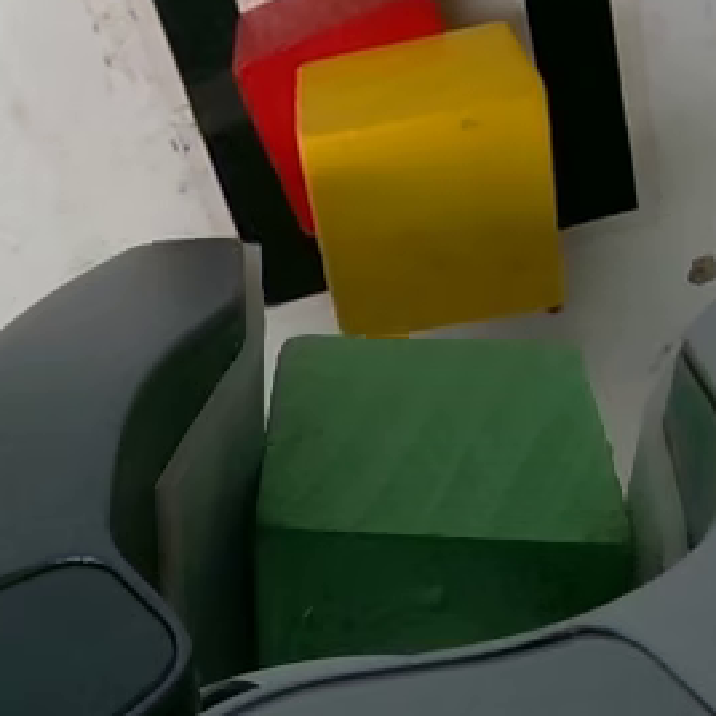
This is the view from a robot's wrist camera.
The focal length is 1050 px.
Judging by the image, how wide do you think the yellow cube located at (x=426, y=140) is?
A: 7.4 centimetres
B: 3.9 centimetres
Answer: B: 3.9 centimetres
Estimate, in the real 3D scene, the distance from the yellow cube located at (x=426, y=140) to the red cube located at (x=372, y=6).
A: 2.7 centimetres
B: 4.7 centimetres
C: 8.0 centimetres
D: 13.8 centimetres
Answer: B: 4.7 centimetres
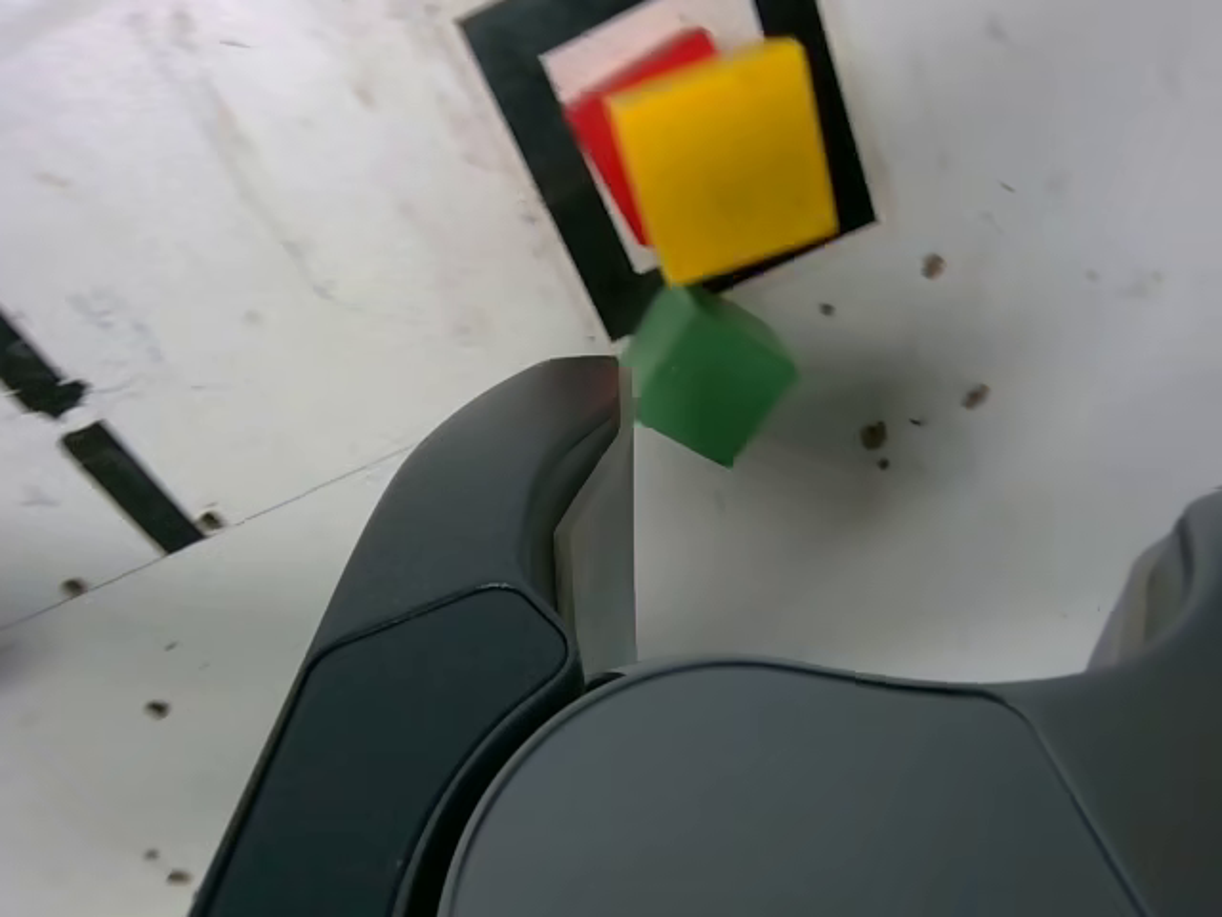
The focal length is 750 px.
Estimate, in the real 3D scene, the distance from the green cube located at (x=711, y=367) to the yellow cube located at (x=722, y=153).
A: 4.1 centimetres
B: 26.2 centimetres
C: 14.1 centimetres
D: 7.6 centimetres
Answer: D: 7.6 centimetres
